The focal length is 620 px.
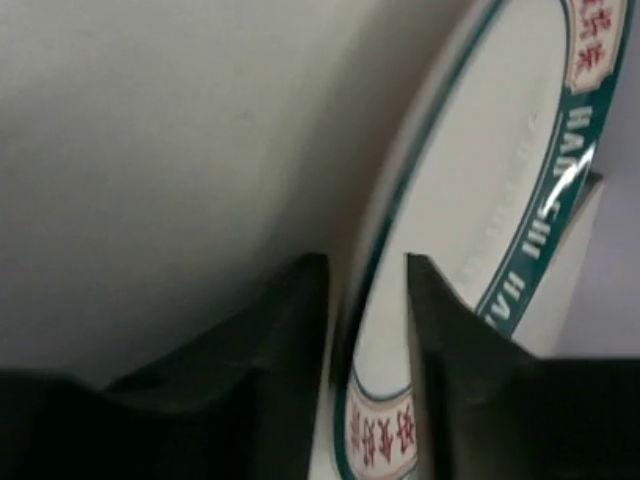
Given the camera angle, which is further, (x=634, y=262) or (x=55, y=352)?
(x=634, y=262)

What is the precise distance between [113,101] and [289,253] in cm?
5.9

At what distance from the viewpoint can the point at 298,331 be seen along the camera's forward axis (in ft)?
0.357

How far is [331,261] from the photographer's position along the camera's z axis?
0.149 meters

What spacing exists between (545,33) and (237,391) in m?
0.179

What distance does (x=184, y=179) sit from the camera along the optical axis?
9.4 cm

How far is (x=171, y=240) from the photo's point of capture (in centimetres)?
9.8

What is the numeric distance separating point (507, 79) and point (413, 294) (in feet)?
0.360

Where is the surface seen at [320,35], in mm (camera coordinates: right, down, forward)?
(0, -35, 104)

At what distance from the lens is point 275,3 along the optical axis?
92 mm

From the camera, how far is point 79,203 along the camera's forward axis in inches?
3.19

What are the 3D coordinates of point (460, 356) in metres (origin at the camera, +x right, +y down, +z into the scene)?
(0.019, 0.016, 0.083)

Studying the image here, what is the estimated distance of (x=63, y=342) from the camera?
0.090m

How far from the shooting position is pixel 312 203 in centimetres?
12.8

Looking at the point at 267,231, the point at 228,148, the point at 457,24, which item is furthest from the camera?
the point at 457,24

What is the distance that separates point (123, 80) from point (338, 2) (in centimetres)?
4.4

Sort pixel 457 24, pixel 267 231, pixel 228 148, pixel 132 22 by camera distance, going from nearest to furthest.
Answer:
pixel 132 22 < pixel 228 148 < pixel 267 231 < pixel 457 24

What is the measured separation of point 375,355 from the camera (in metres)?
0.195

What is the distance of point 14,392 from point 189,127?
0.058 meters

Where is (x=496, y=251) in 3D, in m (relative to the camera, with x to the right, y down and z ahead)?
(0.077, 0.005, 0.261)

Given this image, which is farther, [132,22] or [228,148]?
[228,148]

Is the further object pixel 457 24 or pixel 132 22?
pixel 457 24

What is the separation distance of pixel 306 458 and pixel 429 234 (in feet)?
0.302
